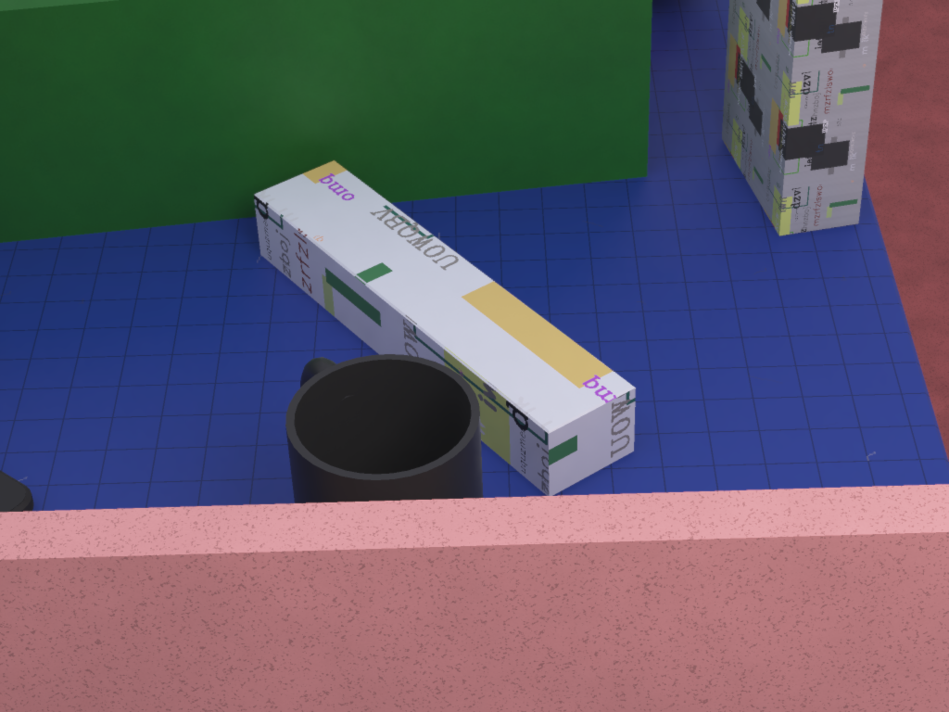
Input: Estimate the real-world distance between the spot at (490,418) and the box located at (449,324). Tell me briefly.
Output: From the spot at (490,418) to the box located at (449,324) it is 4.6cm.
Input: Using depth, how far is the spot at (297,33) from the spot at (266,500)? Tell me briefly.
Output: The straight-line distance between the spot at (297,33) and the spot at (266,500) is 22.3cm.
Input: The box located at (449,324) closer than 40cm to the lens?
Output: no
